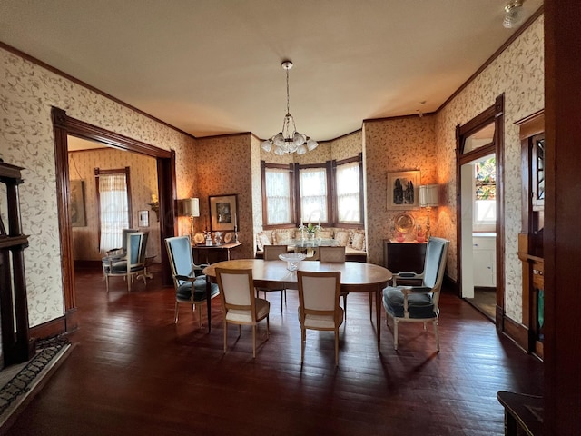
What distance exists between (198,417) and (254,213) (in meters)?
4.14

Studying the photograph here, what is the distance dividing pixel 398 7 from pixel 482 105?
1878mm

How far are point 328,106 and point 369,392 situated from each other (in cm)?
391

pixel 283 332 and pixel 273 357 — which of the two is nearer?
pixel 273 357

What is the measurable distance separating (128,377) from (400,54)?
4125 millimetres

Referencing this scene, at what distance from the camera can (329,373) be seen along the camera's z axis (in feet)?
7.42

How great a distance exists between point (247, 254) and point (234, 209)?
101 cm

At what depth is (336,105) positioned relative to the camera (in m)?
4.31

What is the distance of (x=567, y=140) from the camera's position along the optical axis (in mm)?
718

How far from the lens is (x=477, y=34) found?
2.60m

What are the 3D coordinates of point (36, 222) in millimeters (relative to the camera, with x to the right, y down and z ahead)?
(-2726, 54, 2852)

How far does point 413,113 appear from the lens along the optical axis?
4.72 metres

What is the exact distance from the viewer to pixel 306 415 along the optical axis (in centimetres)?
182

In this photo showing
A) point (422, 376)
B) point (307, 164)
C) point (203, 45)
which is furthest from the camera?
point (307, 164)

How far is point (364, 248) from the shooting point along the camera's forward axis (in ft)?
18.1

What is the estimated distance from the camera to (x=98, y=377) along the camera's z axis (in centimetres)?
230

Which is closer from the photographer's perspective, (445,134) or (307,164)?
(445,134)

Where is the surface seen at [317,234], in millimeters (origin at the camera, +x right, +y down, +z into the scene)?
(632, 396, 6258)

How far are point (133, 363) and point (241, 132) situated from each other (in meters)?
4.45

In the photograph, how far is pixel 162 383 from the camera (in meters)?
2.20

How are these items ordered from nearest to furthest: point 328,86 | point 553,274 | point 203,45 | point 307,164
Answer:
point 553,274 < point 203,45 < point 328,86 < point 307,164

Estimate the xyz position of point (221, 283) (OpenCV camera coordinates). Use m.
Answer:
(-0.68, 0.64, 2.59)

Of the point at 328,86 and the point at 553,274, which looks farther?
the point at 328,86
